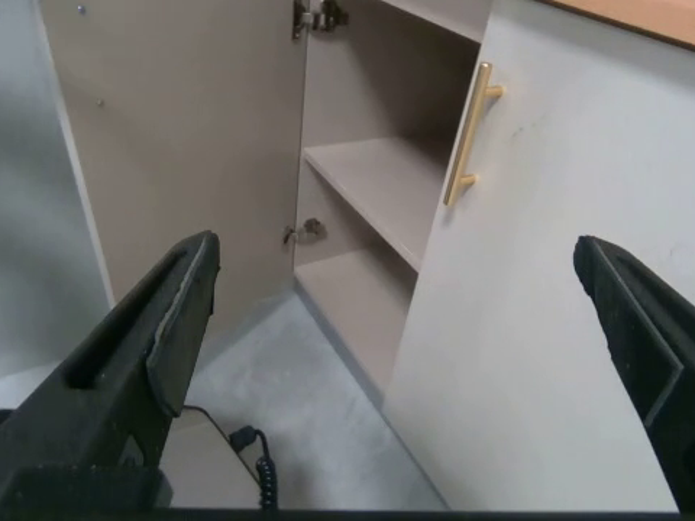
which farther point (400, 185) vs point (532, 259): Point (400, 185).
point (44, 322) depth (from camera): 91.3 cm.
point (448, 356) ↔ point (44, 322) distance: 77.4 cm.
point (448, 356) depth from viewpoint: 60.5 cm.
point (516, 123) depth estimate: 42.4 cm.
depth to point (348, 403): 94.6 cm.
